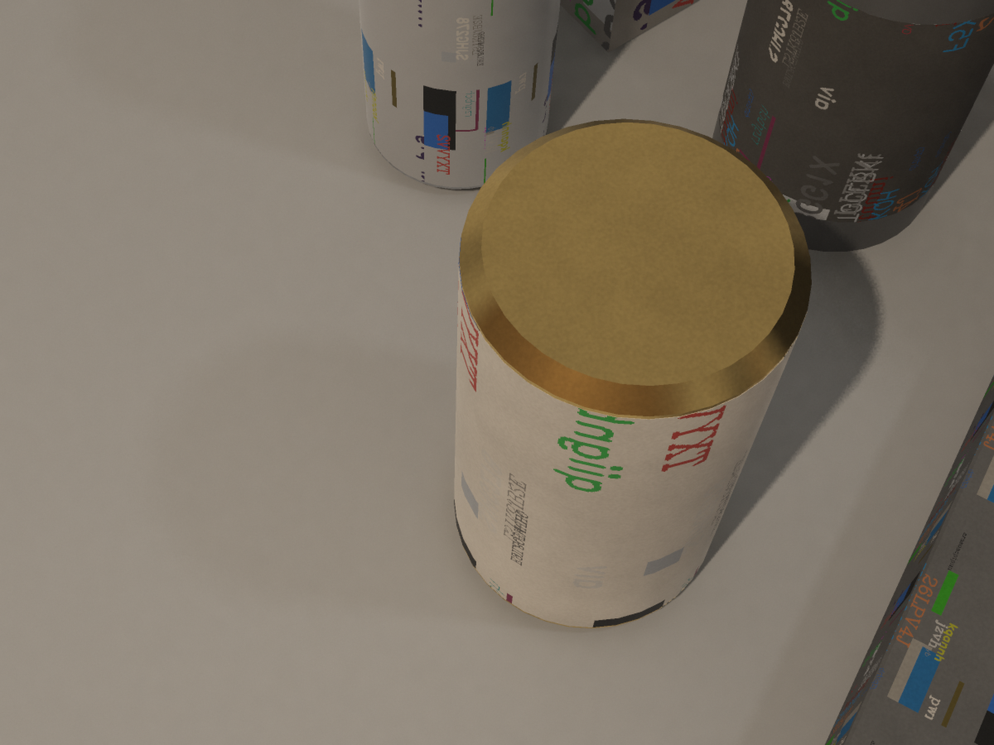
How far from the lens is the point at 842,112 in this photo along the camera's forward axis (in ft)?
1.216

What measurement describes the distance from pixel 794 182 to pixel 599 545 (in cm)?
13.5

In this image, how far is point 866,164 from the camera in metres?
0.386

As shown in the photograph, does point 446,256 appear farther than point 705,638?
Yes

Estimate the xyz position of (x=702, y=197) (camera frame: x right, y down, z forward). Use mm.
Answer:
(39, -33, 281)

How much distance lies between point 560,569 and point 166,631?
0.333ft

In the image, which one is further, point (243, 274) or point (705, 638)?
point (243, 274)

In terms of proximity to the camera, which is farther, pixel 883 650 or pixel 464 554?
pixel 464 554

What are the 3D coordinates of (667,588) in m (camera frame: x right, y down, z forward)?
(0.040, 0.051, 0.353)

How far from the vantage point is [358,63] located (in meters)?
0.450

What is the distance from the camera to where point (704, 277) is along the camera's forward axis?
27.2 centimetres

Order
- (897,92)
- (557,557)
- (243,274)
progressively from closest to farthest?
(557,557) → (897,92) → (243,274)

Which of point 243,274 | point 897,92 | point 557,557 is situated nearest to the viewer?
point 557,557

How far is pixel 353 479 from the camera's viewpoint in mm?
384

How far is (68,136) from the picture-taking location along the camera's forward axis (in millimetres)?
433

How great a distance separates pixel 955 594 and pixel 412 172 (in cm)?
18.8

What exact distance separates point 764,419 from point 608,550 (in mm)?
95

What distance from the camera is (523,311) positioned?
0.878 feet

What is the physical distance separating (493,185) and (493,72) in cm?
10.8

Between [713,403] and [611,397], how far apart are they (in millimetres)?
18

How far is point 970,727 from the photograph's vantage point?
1.043 ft

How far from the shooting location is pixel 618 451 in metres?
0.276

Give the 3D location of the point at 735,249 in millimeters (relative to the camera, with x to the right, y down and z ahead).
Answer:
(44, -23, 275)
